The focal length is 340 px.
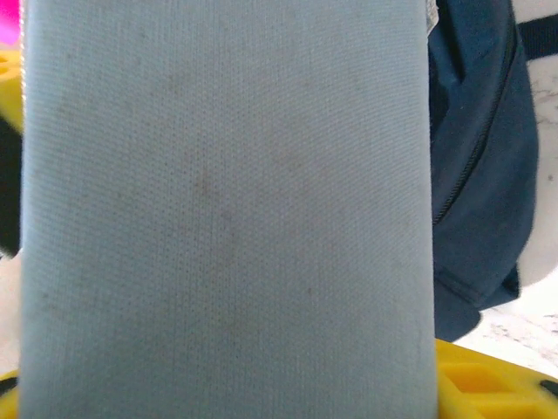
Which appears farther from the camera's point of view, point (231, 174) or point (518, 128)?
point (518, 128)

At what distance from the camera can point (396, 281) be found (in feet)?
0.200

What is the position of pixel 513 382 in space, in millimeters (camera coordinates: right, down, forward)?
(46, 33, 66)

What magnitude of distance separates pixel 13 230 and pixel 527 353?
0.836ft

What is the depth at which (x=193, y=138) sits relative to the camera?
54 millimetres

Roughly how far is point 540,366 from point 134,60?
243 mm

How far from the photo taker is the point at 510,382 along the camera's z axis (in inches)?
2.60

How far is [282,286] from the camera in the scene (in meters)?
0.056

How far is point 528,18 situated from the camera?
0.682ft

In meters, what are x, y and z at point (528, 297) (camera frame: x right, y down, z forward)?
(0.145, 0.049, 0.196)

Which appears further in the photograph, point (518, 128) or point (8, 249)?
point (518, 128)

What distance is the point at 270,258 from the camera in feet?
0.183

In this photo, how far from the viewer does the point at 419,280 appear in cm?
6.3

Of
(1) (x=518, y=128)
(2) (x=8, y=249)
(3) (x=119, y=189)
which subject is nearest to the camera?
(3) (x=119, y=189)

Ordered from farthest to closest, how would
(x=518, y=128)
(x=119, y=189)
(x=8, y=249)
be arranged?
(x=518, y=128), (x=8, y=249), (x=119, y=189)

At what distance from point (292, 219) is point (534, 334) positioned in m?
0.209

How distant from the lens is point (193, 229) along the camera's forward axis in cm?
5.3

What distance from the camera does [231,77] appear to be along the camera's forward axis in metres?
0.056

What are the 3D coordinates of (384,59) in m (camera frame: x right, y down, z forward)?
(0.020, -0.028, 0.063)

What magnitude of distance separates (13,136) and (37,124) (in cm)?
6.7

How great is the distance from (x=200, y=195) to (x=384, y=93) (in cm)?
3.8
